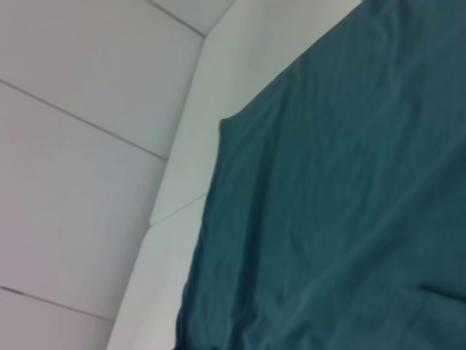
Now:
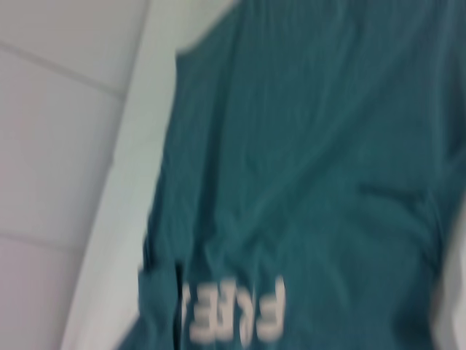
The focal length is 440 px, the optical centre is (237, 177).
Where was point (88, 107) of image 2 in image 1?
[131, 170]
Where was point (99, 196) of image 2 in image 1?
[134, 260]
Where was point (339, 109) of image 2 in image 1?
[399, 193]
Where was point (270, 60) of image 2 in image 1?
[318, 133]
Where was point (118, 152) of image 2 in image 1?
[156, 215]
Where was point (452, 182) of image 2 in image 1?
out of view
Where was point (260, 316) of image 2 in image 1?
out of view
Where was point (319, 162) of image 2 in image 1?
[376, 252]
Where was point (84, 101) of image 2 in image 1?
[127, 164]
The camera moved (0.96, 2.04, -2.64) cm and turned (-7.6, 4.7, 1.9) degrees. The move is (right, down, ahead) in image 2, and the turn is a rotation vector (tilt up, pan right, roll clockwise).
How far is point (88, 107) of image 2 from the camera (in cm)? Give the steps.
Match in image 1: (131, 170)
Lens distortion: small
With the camera's turn undone = (131, 170) rotated by (7.6, -4.7, -1.9) degrees = (89, 115)
Disparity in y = 115 - 107 = 8 px, too small to triangulate
Depth by eye ≈ 105.7 cm
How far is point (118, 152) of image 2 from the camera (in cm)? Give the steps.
Match in image 1: (156, 215)
Lens distortion: small
With the camera's turn undone = (156, 215) rotated by (7.6, -4.7, -1.9) degrees = (119, 160)
Disparity in y = 160 - 152 = 8 px, too small to triangulate
Depth by eye ≈ 101.3 cm
